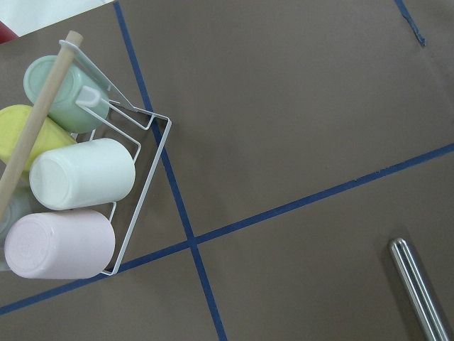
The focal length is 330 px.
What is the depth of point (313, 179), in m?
0.446
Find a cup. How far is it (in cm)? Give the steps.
Position in the image: (69, 244)
Edges: (57, 212), (61, 278)
Size in the image = √((61 - 57)² + (278 - 212)²) = 66 px
Actual size ≈ 6.4 cm
Depth = focal length · actual size / size in the image = 330 · 6.4 / 66 = 32.0 cm
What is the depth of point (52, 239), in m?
0.296
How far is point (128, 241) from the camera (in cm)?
45.0
